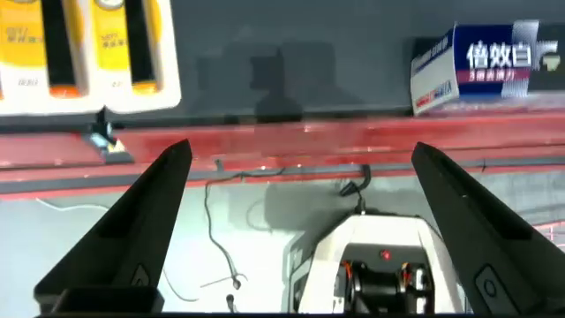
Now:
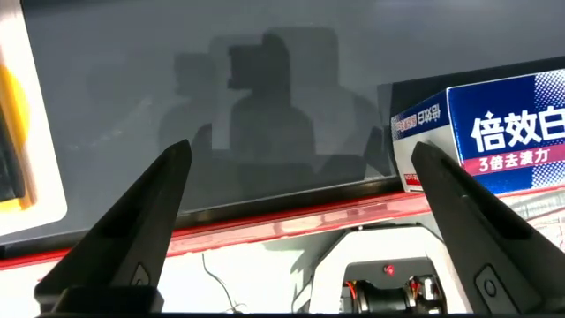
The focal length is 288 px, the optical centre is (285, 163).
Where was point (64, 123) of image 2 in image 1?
[183, 36]
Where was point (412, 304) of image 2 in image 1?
[403, 290]
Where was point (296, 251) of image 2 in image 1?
[299, 231]
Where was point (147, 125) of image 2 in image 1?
[242, 45]
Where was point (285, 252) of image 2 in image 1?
[288, 233]
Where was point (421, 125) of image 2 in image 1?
[433, 56]
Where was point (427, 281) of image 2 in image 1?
[419, 271]
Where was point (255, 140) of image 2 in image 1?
[317, 65]
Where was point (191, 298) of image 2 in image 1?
[195, 261]
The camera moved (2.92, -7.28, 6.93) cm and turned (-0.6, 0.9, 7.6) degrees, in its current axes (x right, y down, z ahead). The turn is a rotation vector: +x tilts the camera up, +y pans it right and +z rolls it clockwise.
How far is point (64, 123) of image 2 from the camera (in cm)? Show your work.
Same point in image 1: (183, 36)
Lens distortion: small
With the camera's turn undone = (183, 36) rotated by (0.6, -0.9, -7.6) degrees = (161, 47)
Parallax in x = 161 − 64 = 97 px
Pixels from centre = 161 − 285 = -124 px
Depth = (focal length × move right − pixels from centre × move ahead) / parallax = (288 × 2.92 − (-124) × 6.93) / 97 = (840.96 − (-859.32)) / 97 = 1700.28 / 97 = 17.5 cm
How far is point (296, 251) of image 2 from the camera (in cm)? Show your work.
Same point in image 1: (299, 231)
Lens distortion: small
With the camera's turn undone = (299, 231) rotated by (0.6, -0.9, -7.6) degrees = (303, 226)
Parallax in y = 226 − 251 = -25 px
Pixels from centre = 226 − 163 = 63 px
Depth = (focal length × move down − pixels from centre × move ahead) / parallax = (288 × (-7.28) − 63 × 6.93) / (-25) = (-2096.64 − 436.59) / (-25) = -2533.23 / (-25) = 101.3 cm
